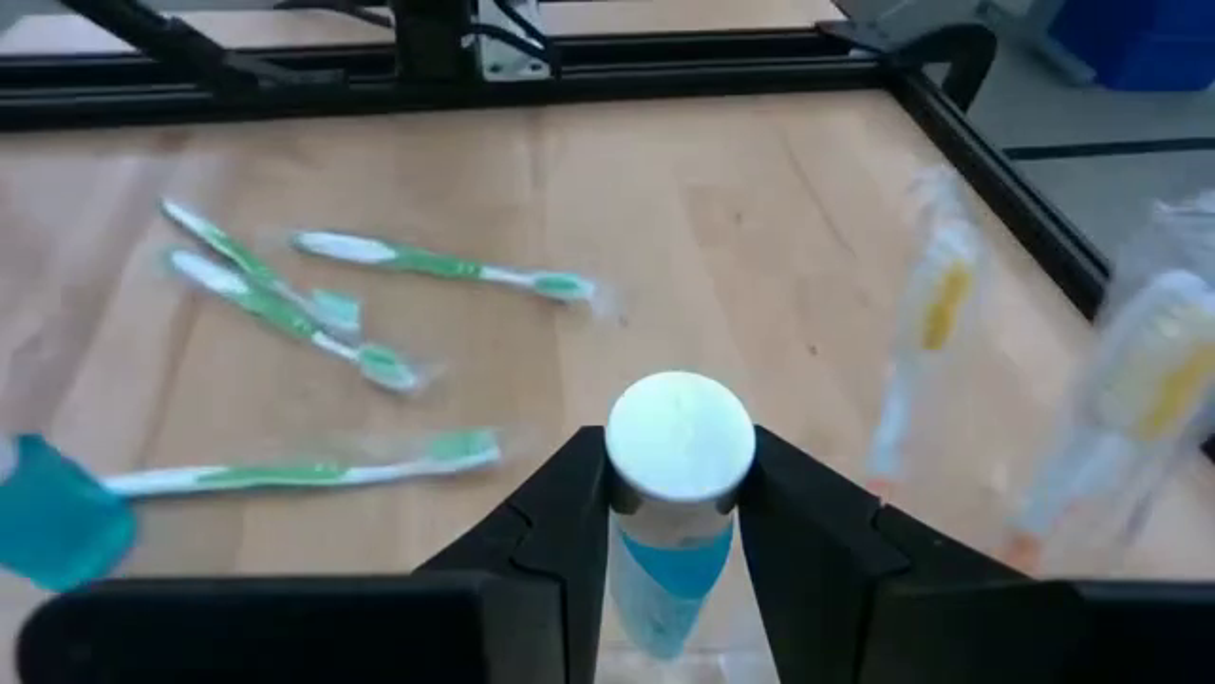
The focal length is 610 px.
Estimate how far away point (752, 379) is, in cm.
30.9
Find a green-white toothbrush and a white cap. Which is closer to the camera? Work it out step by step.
Green-white toothbrush: pixel (559, 285), depth ≈ 33.1 cm
White cap: pixel (680, 428), depth ≈ 9.0 cm
Comparison: 9.0 < 33.1
Answer: white cap
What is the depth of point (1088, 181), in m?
1.891
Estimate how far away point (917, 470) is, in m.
0.280
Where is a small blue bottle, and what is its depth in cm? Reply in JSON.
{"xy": [65, 521], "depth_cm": 21.3}
